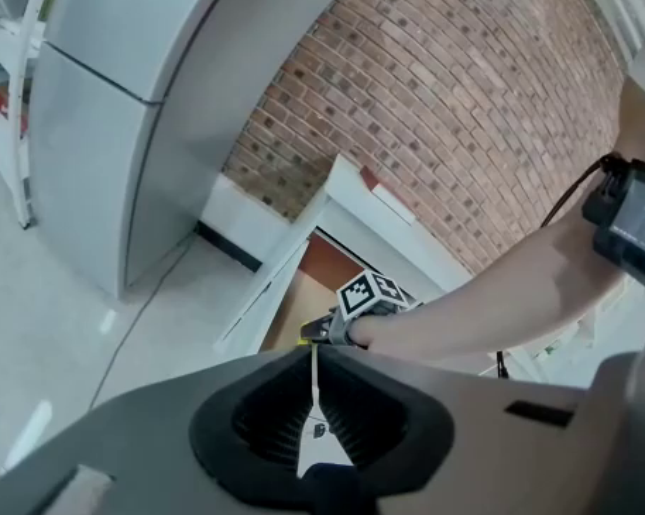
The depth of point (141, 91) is 9 inches.
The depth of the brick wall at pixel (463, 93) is 25 inches.
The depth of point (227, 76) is 16 inches.
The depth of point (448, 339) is 9 inches.
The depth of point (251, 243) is 41 inches.
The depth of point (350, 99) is 28 inches.
